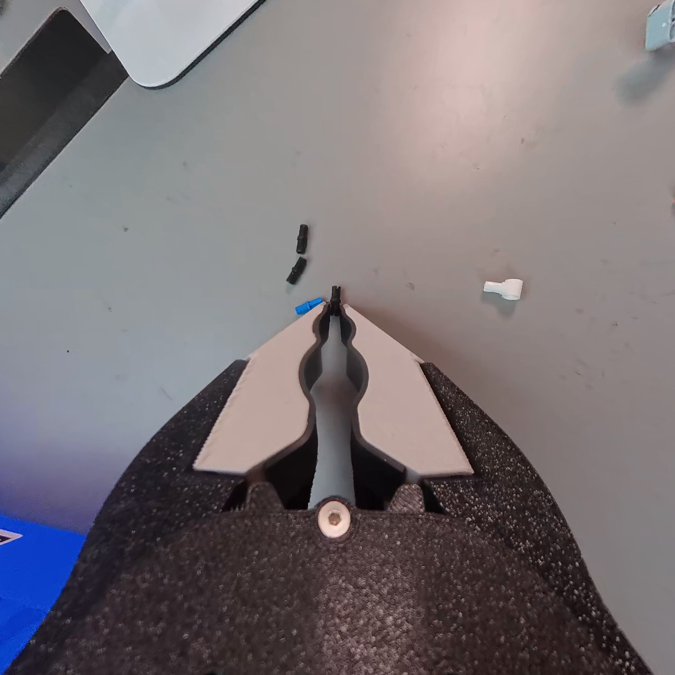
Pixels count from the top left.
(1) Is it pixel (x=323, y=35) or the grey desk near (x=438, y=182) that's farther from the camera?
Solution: Probably pixel (x=323, y=35).
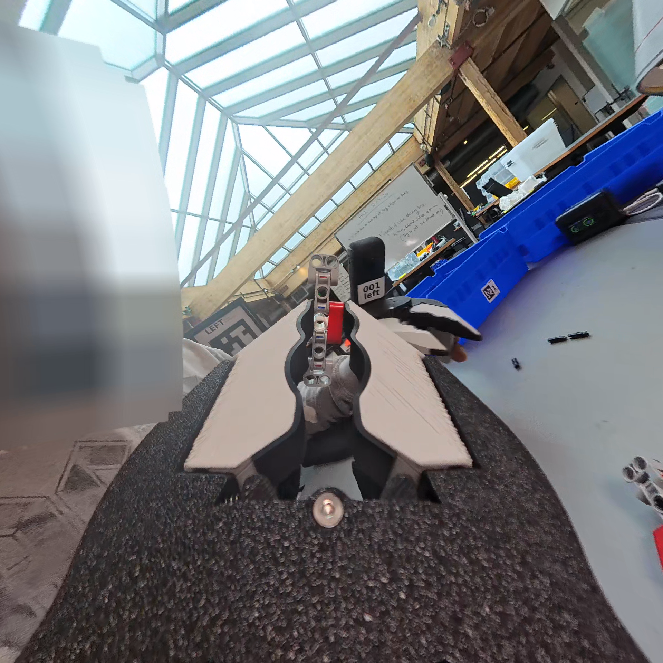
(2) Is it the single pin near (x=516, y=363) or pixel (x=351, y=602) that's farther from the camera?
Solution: Probably the single pin near (x=516, y=363).
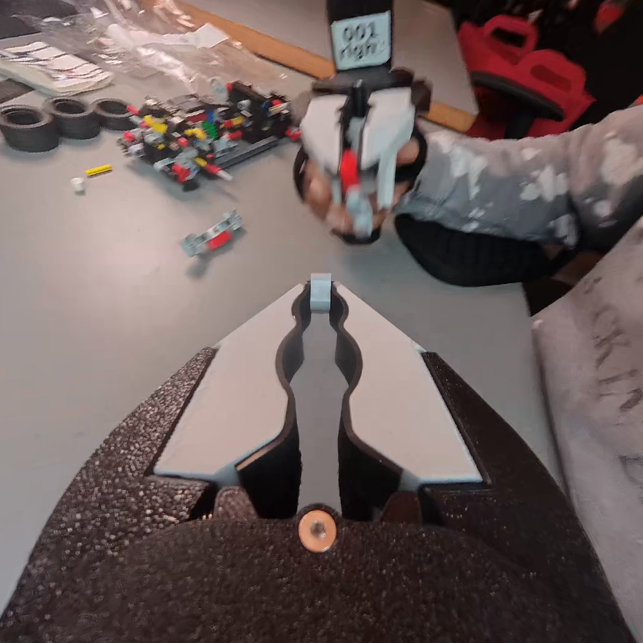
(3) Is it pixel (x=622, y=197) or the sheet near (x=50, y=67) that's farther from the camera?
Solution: Probably the sheet near (x=50, y=67).
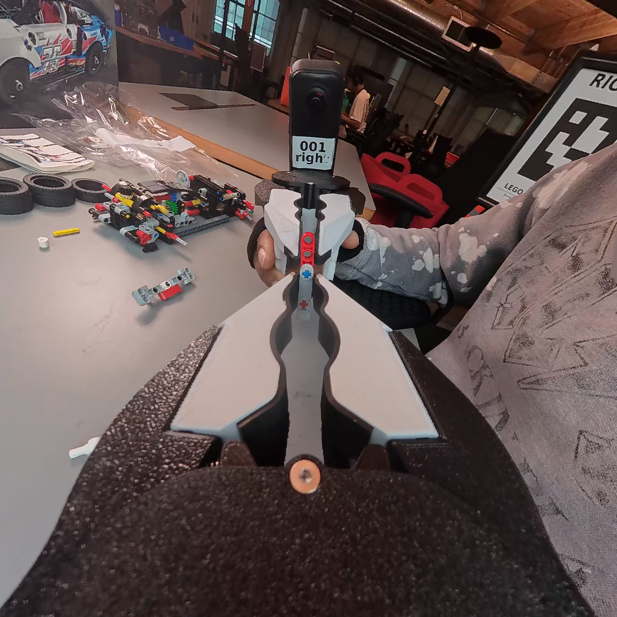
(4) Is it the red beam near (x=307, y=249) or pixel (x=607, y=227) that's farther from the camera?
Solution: Probably pixel (x=607, y=227).
